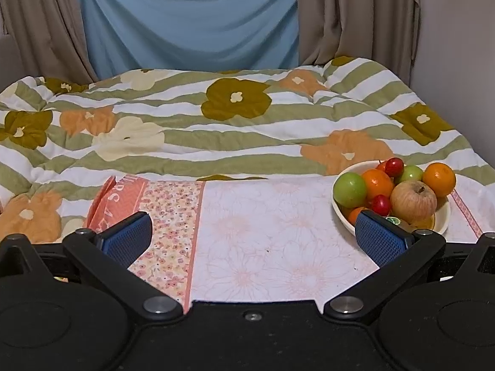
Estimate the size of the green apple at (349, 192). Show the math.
Physical span ≈ 5.3 cm
Edge pixels: (349, 172), (349, 208)
Span in the image = 208 − 172 = 36 px
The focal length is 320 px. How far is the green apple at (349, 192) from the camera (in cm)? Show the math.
Depth = focal length × physical span / span in the image = 320 × 5.3 / 36 = 47.1 cm
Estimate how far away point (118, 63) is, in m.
1.618
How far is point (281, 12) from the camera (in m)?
1.568
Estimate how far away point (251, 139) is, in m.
0.989
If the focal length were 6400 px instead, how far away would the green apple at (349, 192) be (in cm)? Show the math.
Depth = focal length × physical span / span in the image = 6400 × 5.3 / 36 = 942.2 cm
